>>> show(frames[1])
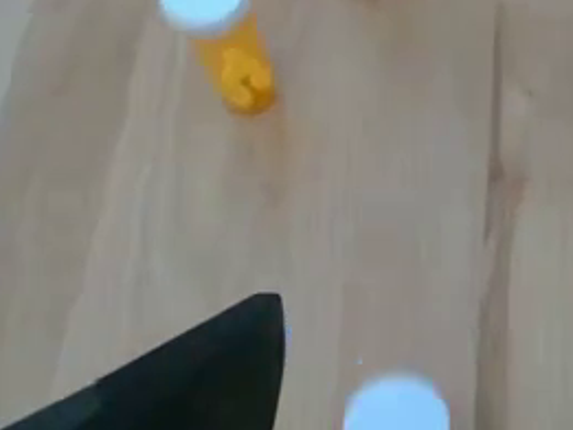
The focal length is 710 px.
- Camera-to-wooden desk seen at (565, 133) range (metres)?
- 0.247 meters.
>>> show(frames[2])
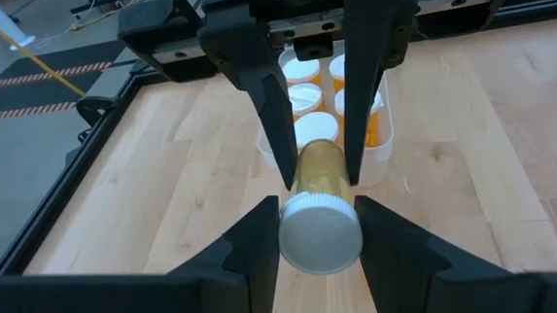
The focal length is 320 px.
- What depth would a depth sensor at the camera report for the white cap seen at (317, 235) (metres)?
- 0.093 meters.
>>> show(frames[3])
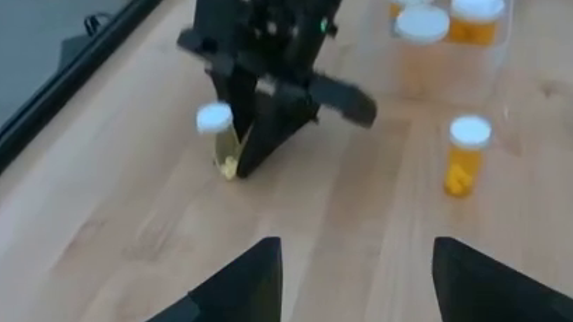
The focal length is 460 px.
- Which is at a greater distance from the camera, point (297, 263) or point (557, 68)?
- Point (557, 68).
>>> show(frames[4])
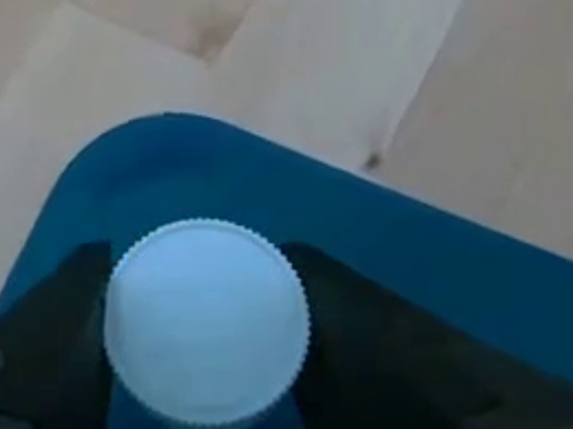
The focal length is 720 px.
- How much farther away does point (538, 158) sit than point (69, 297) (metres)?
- 0.093 meters.
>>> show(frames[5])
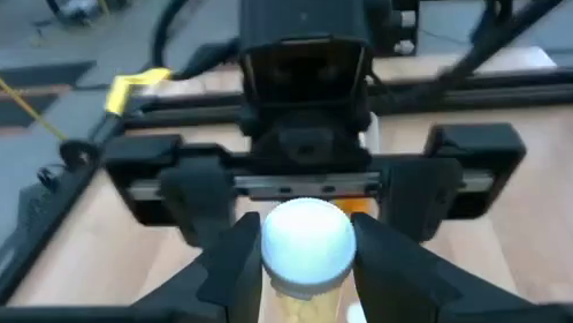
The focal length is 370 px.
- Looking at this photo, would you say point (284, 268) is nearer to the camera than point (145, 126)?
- Yes.
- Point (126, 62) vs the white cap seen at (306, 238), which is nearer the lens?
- The white cap seen at (306, 238).
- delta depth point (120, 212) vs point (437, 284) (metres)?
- 0.425 meters.
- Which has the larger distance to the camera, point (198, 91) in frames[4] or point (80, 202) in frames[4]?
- Point (198, 91) in frames[4].
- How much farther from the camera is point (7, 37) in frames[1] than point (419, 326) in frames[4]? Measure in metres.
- 0.225 meters.
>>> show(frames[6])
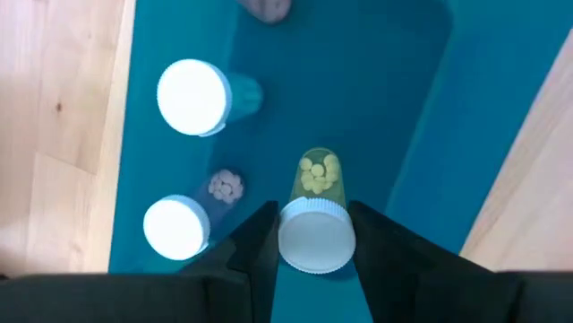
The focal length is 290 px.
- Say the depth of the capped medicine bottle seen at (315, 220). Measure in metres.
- 0.093 meters.
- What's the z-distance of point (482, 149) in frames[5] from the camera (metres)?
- 0.149 meters.
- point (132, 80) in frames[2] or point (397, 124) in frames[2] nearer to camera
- Point (397, 124) in frames[2].
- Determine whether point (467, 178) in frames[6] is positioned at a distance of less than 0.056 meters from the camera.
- No.
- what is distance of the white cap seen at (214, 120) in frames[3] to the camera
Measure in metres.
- 0.340 meters.
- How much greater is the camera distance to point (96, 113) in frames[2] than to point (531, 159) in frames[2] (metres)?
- 0.252 meters.
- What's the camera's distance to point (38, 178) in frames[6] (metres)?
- 0.197 meters.
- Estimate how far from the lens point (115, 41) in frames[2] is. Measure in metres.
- 3.122 meters.
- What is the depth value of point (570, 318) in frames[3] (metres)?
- 0.062 meters.
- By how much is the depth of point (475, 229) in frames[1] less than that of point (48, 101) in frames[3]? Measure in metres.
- 0.226 meters.
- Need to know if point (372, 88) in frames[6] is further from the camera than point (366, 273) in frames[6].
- Yes.
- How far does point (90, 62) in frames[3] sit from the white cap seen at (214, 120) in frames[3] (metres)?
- 0.244 meters.
